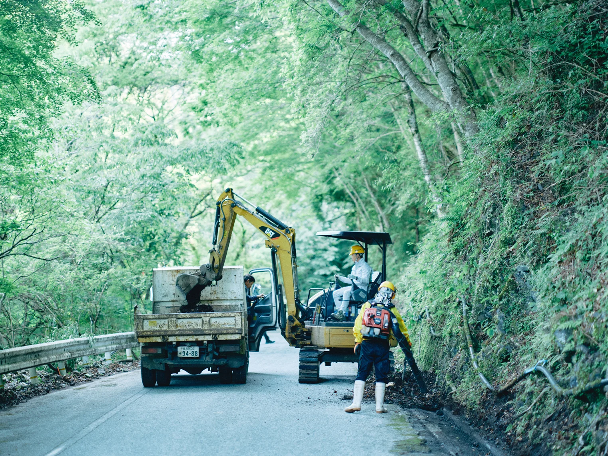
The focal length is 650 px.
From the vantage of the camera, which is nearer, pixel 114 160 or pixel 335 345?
pixel 335 345

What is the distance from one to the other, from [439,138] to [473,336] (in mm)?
9505

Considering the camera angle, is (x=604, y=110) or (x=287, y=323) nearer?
(x=604, y=110)

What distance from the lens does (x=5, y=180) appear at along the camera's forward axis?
13054 millimetres

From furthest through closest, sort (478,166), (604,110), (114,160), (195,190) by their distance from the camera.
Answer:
1. (195,190)
2. (114,160)
3. (478,166)
4. (604,110)

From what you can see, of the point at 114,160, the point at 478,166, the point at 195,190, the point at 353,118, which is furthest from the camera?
the point at 195,190

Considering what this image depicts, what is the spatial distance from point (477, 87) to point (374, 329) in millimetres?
8335

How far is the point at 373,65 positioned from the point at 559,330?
14.3 meters

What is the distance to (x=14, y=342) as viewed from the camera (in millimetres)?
15435

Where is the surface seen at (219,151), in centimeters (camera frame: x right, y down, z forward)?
(-338, -305, 2592)

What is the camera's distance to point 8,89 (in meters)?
12.0

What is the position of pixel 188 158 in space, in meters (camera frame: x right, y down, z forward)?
(-4.57, -2.74, 25.57)

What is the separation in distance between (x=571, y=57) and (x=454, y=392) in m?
5.49

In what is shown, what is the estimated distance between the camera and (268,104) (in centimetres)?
2487

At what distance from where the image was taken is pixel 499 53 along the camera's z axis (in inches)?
493

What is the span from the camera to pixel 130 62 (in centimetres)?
2682

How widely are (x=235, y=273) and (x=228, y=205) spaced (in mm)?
1927

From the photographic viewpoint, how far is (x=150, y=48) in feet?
78.1

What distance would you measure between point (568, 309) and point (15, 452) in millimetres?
5988

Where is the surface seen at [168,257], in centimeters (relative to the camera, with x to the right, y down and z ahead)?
(-543, 118, 2593)

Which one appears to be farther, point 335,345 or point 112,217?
point 112,217

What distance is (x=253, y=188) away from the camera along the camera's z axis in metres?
35.7

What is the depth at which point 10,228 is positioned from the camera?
1369 centimetres
